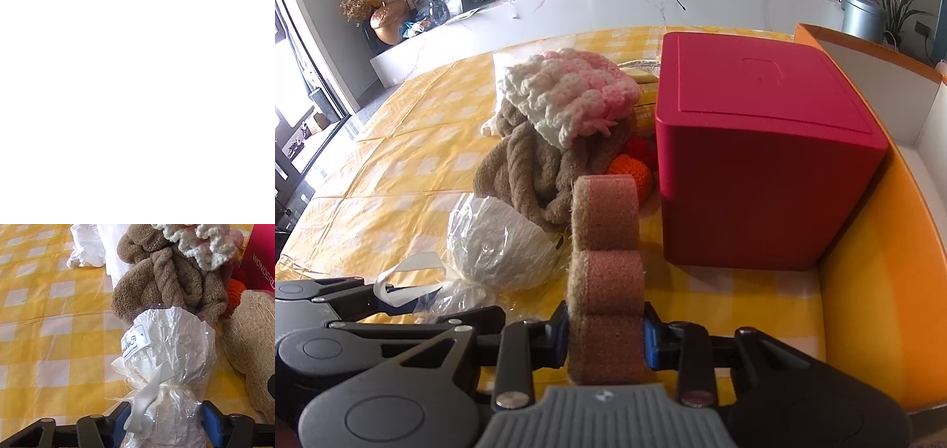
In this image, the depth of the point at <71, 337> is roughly 22 centimetres.
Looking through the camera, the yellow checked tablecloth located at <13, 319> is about 23 centimetres away.
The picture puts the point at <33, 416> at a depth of 17 centimetres.
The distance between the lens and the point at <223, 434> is 9 centimetres.
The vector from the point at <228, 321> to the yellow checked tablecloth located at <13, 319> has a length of 23 centimetres.
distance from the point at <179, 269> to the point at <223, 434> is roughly 15 centimetres
